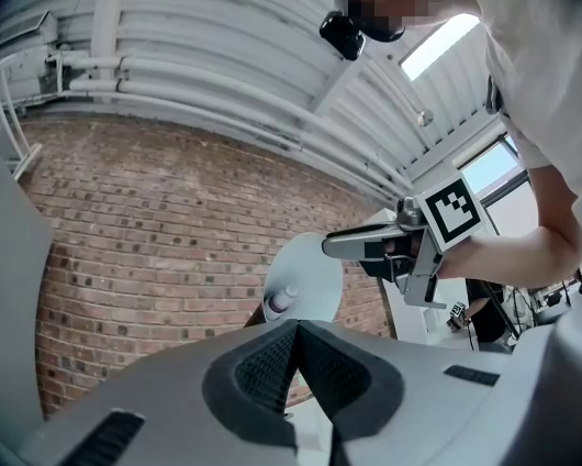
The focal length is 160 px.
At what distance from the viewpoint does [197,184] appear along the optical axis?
89.1 cm

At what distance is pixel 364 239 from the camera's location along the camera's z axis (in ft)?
0.62

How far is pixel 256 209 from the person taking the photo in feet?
3.39

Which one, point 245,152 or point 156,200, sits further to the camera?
point 245,152

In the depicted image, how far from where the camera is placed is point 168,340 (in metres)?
0.50

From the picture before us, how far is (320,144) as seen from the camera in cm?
143.0

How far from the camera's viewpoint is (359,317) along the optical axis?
1.04 meters

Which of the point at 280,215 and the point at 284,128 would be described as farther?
the point at 284,128

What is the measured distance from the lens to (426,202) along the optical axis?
136 millimetres

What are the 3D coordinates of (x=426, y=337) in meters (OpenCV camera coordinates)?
(0.981, 0.753, 0.866)

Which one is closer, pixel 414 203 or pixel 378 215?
pixel 414 203

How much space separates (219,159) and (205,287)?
33.81 inches

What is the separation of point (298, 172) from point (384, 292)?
1.36 metres

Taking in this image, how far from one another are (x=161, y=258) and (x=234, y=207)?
19.06 inches

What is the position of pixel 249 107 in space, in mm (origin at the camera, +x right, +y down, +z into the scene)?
(-333, -1019, 1145)

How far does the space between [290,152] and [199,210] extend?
1.06 metres

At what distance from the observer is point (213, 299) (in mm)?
668

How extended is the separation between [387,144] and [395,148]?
0.20 metres

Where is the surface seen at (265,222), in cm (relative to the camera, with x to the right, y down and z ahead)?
(-16.0, -6.5, 102.1)

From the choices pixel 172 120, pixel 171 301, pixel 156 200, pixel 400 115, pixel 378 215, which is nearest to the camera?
pixel 171 301

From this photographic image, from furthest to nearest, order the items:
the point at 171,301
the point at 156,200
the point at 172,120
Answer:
the point at 172,120
the point at 156,200
the point at 171,301

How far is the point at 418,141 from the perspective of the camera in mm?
1885

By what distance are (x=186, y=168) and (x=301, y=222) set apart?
33.21 inches
